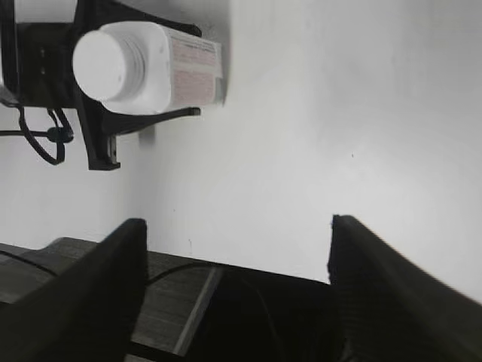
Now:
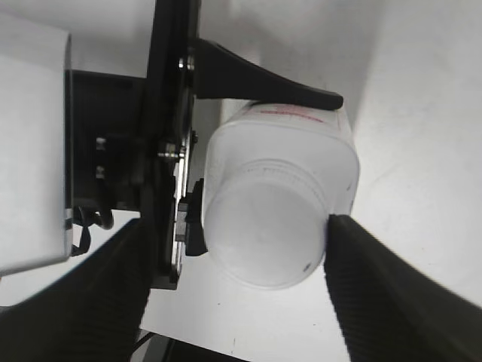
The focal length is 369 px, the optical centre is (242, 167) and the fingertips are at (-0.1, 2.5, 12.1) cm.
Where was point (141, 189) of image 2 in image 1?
[70, 83]
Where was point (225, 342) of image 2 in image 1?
[184, 244]
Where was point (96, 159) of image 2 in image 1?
[41, 63]
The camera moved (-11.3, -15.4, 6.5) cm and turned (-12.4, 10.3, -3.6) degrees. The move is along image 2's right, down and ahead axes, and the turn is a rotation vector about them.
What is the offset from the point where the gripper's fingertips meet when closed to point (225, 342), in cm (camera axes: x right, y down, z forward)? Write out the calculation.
Same point in image 1: (184, 244)
Lens distortion: small
With the camera's turn undone = (184, 244) rotated by (12.4, -10.3, 3.6) degrees = (113, 159)
Parallax in y = 159 - 342 = -183 px
Pixels from centre = 159 - 167 = -8 px
Depth = (focal length * move down - pixels from centre * move ahead) / parallax = (369 * (-15.4) - (-8) * 6.5) / (-183) = (-5682.6 - (-52)) / (-183) = -5630.6 / (-183) = 30.8 cm
Right of the camera = (x - centre x) * depth / focal length = (225 - 242) * 30.8 / 369 = -1.4 cm
Down from the camera = (y - centre y) * depth / focal length = (342 - 167) * 30.8 / 369 = 14.6 cm
From the fingertips = (right, down, depth) - fingertips = (-1.4, 14.6, 30.8) - (-0.1, 2.5, 12.1) = (-1.3, 12.1, 18.7) cm
Between the fingers? no
